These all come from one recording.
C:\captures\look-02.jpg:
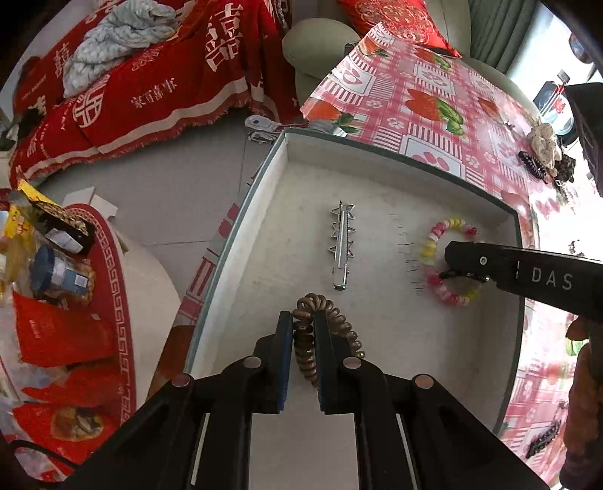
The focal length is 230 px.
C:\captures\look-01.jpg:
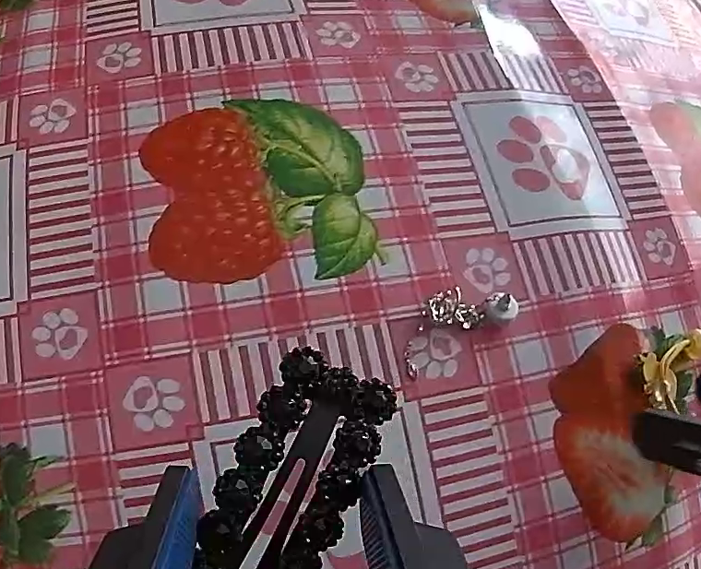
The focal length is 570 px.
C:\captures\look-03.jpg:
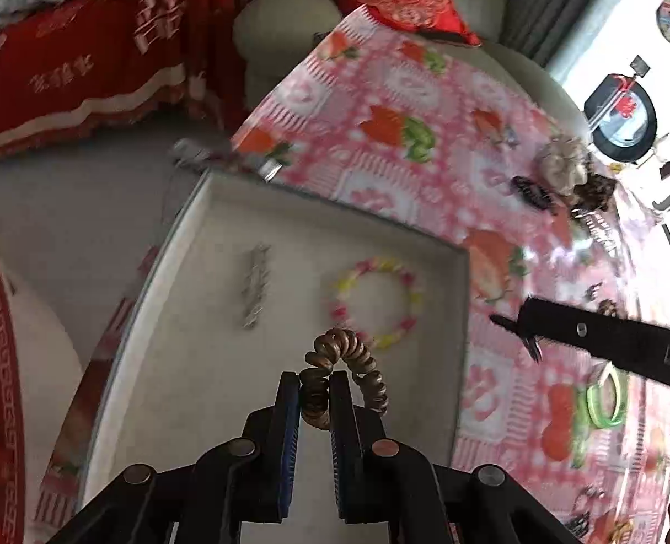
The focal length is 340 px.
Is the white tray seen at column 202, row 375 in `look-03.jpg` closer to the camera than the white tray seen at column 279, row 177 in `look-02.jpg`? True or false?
false
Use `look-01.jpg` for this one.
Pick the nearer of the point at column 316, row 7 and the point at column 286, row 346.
the point at column 286, row 346
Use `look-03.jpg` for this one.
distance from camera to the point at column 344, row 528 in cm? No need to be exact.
17cm
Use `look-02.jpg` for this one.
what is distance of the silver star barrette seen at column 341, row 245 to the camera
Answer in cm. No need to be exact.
15cm
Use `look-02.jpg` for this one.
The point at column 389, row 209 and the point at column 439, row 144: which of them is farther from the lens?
the point at column 439, row 144
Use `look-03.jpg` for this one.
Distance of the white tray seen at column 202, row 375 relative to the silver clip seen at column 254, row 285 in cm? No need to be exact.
7cm
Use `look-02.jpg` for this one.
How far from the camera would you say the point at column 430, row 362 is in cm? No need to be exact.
13cm
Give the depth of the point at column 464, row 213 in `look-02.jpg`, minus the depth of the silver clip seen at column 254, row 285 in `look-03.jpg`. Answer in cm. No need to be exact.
-7cm
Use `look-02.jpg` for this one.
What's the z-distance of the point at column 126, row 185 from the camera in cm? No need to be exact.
82cm
